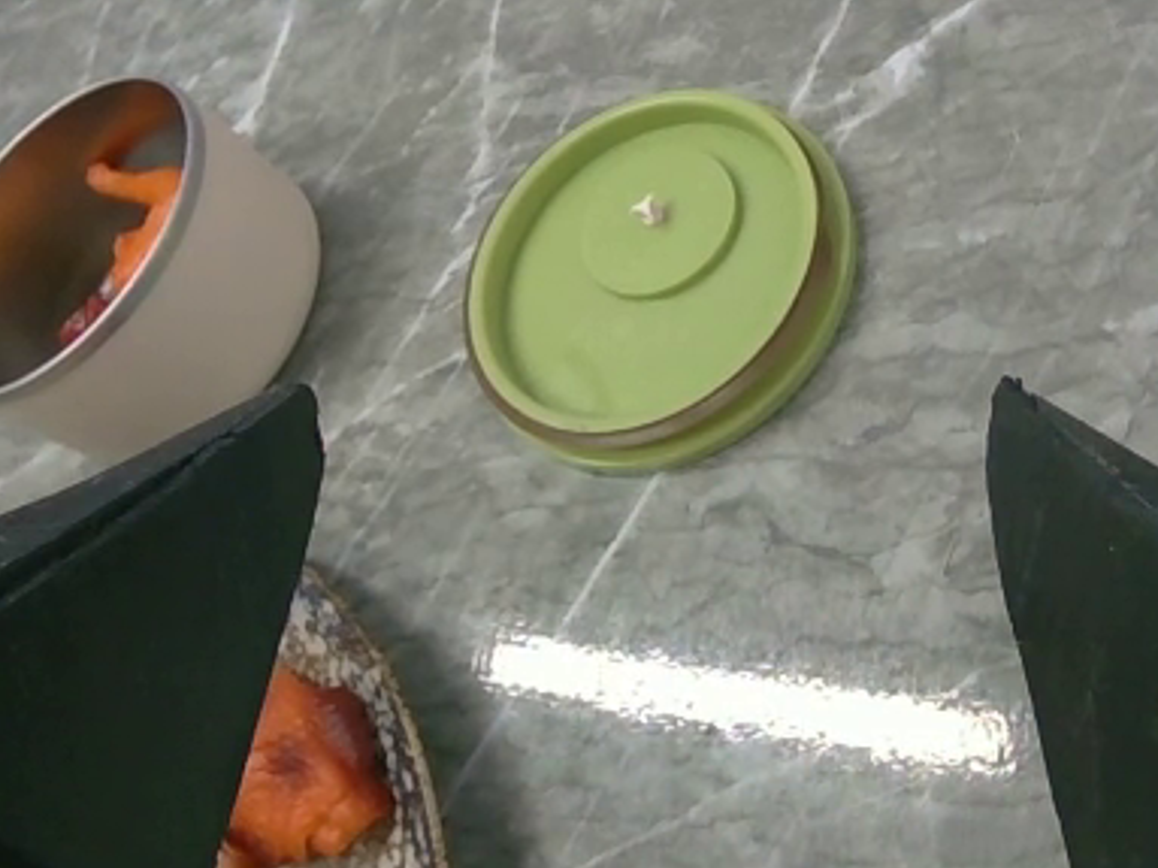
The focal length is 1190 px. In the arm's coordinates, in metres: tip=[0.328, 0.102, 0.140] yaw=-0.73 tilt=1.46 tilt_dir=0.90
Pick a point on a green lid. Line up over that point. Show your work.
Green lid: pixel (660, 273)
Spot straight below the gripper: (949, 666)
Gap right in the image ≈ -0.062 m
Gap up in the image ≈ 0.105 m
Image right, in the arm's axes = (cos(yaw), sin(yaw)) = (cos(-0.73), sin(-0.73)) = (0.745, -0.667)
Image up, in the arm's axes = (-sin(yaw), cos(yaw)) = (0.667, 0.745)
Move = gap right * image right + gap up * image up = -0.062 * (0.745, -0.667) + 0.105 * (0.667, 0.745) = (0.024, 0.120) m
New position = tip + move = (0.328, 0.102) + (0.024, 0.120) = (0.352, 0.222) m
Distance to move = sqrt(0.024^2 + 0.120^2) = 0.122 m
Lined up before the move (within 0.02 m)? 0.122 >= 0.02, so no
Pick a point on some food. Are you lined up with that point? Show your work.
Food: pixel (312, 796)
Spot straight below the gripper: (949, 666)
Gap right in the image ≈ -0.142 m
Gap up in the image ≈ -0.021 m
Image right, in the arm's axes = (cos(yaw), sin(yaw)) = (cos(-0.73), sin(-0.73)) = (0.745, -0.667)
Image up, in the arm's axes = (-sin(yaw), cos(yaw)) = (0.667, 0.745)
Move = gap right * image right + gap up * image up = -0.142 * (0.745, -0.667) + (-0.021) * (0.667, 0.745) = (-0.120, 0.079) m
New position = tip + move = (0.328, 0.102) + (-0.120, 0.079) = (0.208, 0.181) m
Distance to move = sqrt((-0.120)^2 + 0.079^2) = 0.144 m
Lined up (within 0.02 m)? 0.144 >= 0.02, so no
